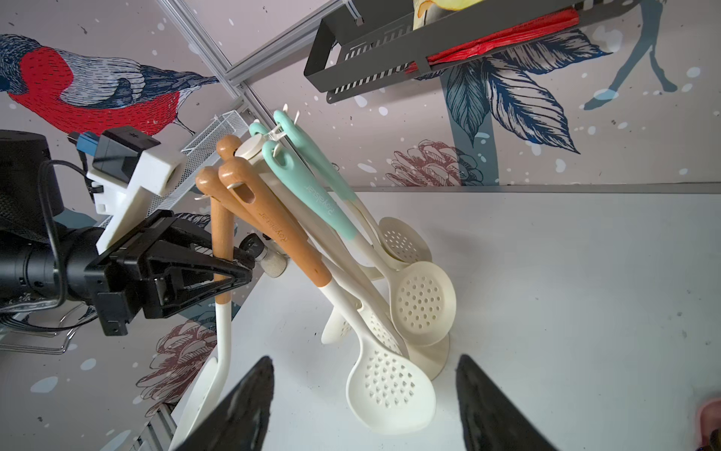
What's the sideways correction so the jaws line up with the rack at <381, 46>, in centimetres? I need to move sideways to line up with the rack at <381, 46>, and the move is 2.2 cm right.
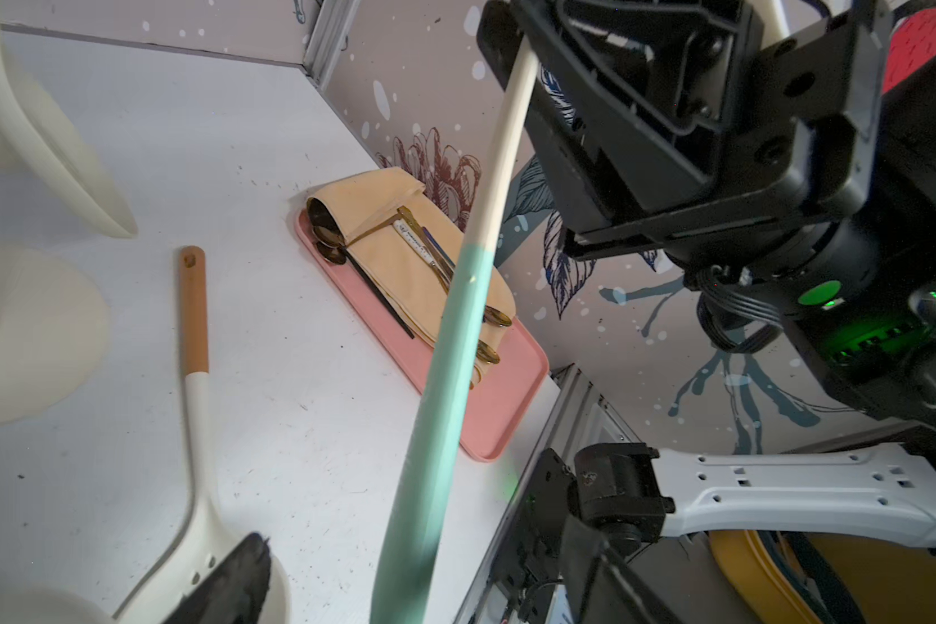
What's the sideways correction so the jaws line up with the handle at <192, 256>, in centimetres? I need to move sideways to line up with the handle at <192, 256>, and the move is 21.1 cm left.
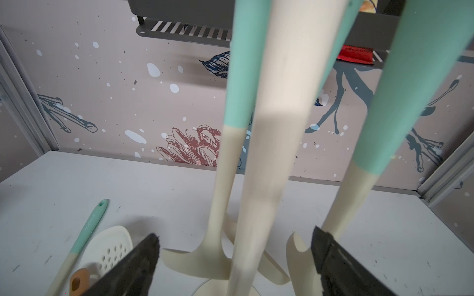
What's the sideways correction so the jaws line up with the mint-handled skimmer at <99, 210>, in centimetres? I need to move sideways to line up with the mint-handled skimmer at <99, 210>, and the move is 28.8 cm left.
